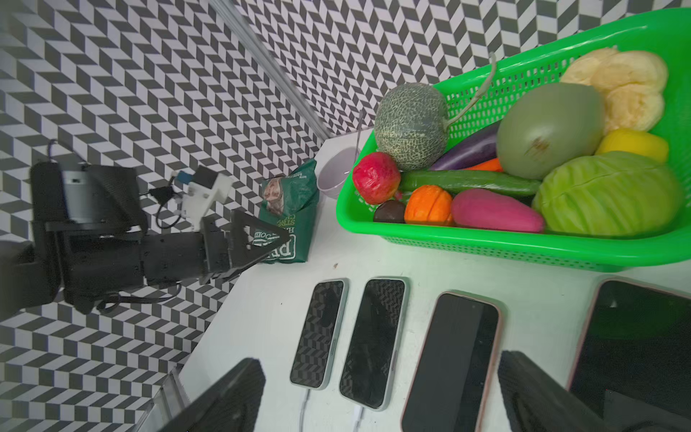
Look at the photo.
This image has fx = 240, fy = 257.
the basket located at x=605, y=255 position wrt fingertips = right: 15.5 cm, up: 0.1 cm and forward: 6.9 cm
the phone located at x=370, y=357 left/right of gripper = right
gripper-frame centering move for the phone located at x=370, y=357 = right: 1.4 cm and down: 18.7 cm
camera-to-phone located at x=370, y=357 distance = 30.0 cm
